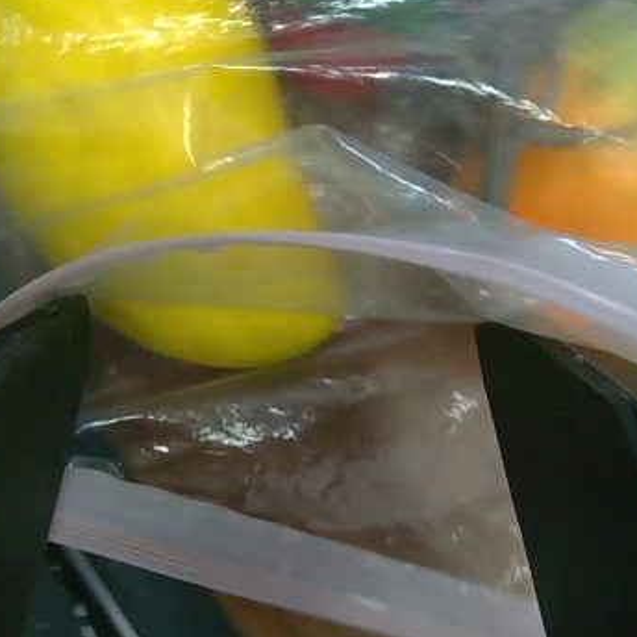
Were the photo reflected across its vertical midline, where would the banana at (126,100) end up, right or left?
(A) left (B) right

B

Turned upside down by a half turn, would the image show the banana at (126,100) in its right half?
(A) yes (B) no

A

